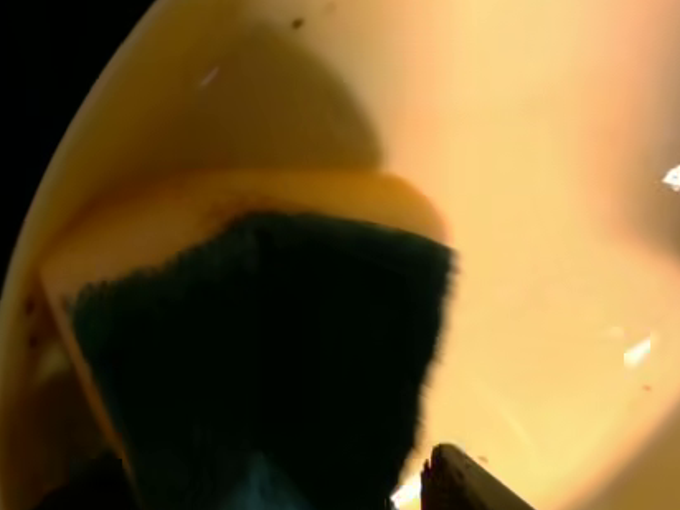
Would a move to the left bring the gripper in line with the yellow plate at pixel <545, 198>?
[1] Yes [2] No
[2] No
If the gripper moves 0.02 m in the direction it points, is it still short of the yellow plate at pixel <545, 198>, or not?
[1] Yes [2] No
[1] Yes
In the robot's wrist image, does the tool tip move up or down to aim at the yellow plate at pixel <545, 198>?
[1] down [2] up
[2] up
